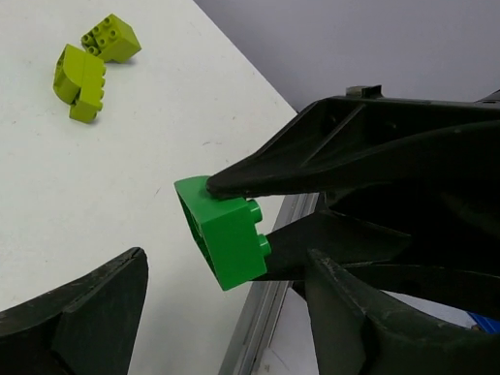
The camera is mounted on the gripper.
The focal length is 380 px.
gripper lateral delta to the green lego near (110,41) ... Left: 13.7 centimetres.
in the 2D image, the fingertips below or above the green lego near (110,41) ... Below.
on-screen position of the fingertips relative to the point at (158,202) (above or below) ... Below.
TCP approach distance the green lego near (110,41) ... 32.8 centimetres.
